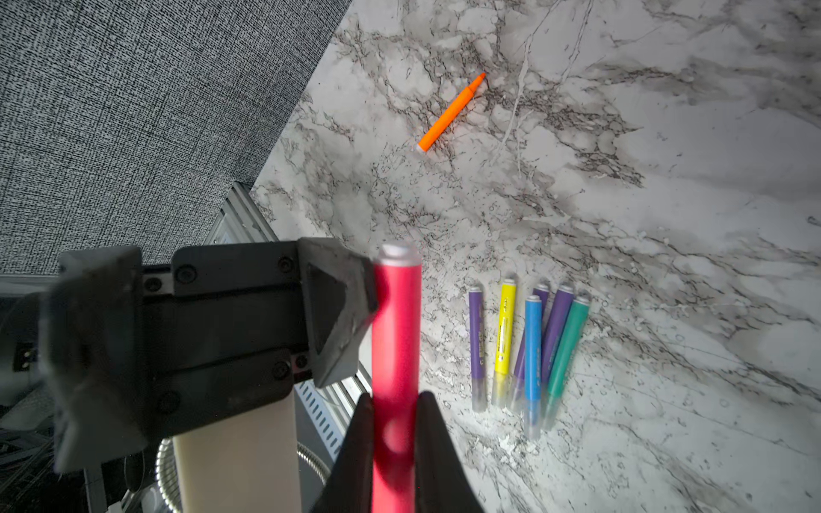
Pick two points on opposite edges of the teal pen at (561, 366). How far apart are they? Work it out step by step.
Actual size ≈ 12.8 cm
Edge pixels: (544, 421), (583, 296)
Size in pixels = √((583 - 544)² + (421 - 296)²) = 131 px
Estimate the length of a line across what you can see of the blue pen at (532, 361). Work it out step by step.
Actual size ≈ 14.3 cm
Edge pixels: (531, 439), (533, 295)
Size in pixels = √((533 - 531)² + (439 - 295)²) = 144 px
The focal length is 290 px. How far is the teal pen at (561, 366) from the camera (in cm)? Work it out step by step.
Depth = focal length · actual size / size in pixels = 290 · 12.8 / 131 = 28.3 cm
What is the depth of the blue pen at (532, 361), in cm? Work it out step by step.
Depth = focal length · actual size / size in pixels = 290 · 14.3 / 144 = 28.8 cm
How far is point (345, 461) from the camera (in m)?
0.066
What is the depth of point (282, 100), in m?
0.621
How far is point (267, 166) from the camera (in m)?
0.603
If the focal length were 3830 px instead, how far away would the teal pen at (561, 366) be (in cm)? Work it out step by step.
Depth = focal length · actual size / size in pixels = 3830 · 12.8 / 131 = 374.2 cm
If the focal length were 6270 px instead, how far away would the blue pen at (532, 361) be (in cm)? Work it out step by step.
Depth = focal length · actual size / size in pixels = 6270 · 14.3 / 144 = 622.6 cm
